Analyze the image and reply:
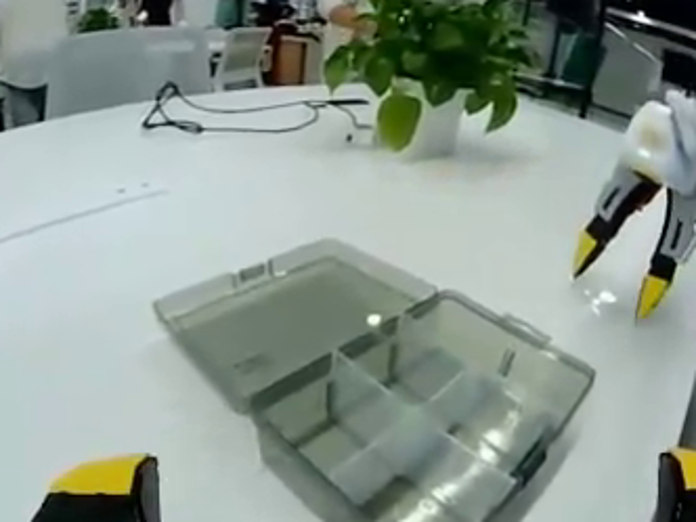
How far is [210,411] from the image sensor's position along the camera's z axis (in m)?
0.242

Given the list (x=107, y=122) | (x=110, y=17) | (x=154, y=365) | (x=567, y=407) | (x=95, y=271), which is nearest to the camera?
(x=567, y=407)

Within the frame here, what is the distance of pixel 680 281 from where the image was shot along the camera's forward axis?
0.436 m

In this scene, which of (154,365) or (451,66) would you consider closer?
(154,365)

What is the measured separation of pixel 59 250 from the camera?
1.219ft

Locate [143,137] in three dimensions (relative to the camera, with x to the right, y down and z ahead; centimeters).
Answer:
(-36.7, -21.6, 70.6)

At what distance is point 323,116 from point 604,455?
85.1 cm

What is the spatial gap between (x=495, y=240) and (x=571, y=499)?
12.65 inches

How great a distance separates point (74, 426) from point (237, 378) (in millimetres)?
111

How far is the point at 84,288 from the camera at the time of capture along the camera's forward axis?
1.074ft

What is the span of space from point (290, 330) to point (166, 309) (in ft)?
0.274

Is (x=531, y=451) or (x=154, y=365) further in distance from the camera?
(x=154, y=365)

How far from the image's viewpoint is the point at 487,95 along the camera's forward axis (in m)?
0.648

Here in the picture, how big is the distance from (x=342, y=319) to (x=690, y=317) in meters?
0.375

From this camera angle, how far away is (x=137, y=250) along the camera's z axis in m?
0.387

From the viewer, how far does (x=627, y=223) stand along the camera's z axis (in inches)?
22.88

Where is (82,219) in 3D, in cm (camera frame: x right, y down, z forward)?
(-29.8, -4.6, 42.9)

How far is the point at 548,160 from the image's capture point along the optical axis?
84.8 cm

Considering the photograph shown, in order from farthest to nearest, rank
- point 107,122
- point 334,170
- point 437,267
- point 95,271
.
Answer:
point 107,122 → point 334,170 → point 437,267 → point 95,271

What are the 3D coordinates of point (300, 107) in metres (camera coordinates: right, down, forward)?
(-0.116, -0.355, 0.988)

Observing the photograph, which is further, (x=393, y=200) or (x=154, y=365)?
(x=393, y=200)

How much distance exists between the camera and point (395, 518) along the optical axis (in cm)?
15.4

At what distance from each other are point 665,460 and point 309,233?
1.272 ft
